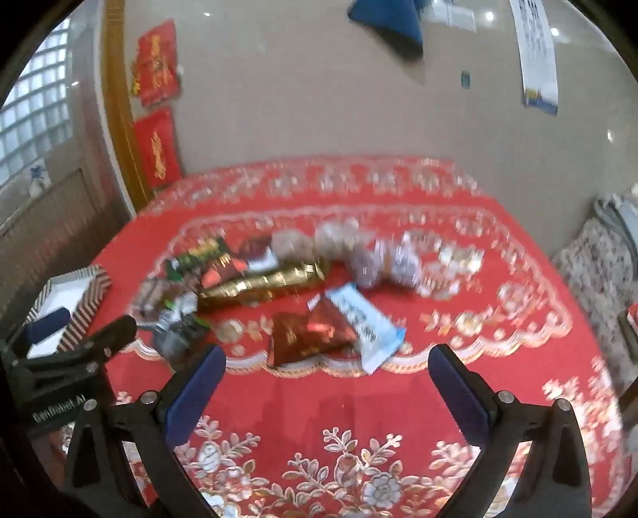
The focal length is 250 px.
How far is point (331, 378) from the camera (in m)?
0.19
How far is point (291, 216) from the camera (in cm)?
38.5
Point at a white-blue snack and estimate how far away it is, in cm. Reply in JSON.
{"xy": [379, 338], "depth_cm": 19.0}
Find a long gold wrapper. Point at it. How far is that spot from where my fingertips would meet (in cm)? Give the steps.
Where the fingertips would meet: at (327, 341), depth ≈ 12.9 cm
Long gold wrapper: at (295, 277), depth ≈ 25.1 cm
Ahead = object depth - fingertip depth = 25.1 - 12.9 = 12.2 cm
Right of the fingertips ≈ -3.1 cm
Down from the fingertips ≈ -3.3 cm
Straight-line distance = √(ahead² + right² + down²) = √(12.2² + (-3.1)² + (-3.3)²) = 13.0 cm
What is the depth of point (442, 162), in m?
0.59
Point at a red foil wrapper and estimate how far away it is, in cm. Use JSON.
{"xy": [300, 337], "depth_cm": 18.4}
